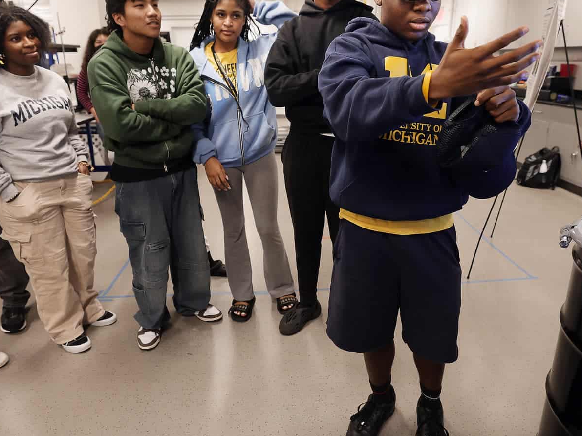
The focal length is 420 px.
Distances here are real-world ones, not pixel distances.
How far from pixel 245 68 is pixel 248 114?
0.71 feet

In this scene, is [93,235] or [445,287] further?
[93,235]

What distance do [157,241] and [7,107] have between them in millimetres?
801

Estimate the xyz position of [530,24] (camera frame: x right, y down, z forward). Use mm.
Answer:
(3170, -2568, 5291)

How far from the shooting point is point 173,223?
1990 mm

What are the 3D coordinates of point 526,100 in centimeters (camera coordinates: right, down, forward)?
(76, -38, 131)

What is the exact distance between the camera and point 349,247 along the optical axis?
4.07 ft

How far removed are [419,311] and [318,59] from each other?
1095 millimetres

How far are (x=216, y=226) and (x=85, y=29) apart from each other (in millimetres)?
3280

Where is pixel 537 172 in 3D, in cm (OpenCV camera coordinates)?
(268, -51, 445)

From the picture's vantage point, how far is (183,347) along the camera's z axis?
80.9 inches

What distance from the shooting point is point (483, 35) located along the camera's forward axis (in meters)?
6.44

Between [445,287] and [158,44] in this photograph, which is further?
[158,44]

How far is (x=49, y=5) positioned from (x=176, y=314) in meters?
4.79

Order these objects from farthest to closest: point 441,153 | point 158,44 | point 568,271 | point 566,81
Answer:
point 566,81 > point 568,271 > point 158,44 > point 441,153

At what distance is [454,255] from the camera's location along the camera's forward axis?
48.2 inches

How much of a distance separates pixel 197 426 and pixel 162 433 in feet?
0.42

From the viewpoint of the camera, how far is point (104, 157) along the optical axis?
4853 millimetres

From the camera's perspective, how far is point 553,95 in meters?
4.81

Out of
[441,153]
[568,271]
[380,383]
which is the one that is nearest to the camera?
[441,153]

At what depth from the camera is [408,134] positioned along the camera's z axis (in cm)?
104

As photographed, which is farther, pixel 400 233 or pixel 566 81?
pixel 566 81

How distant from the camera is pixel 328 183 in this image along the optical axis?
1.88 meters
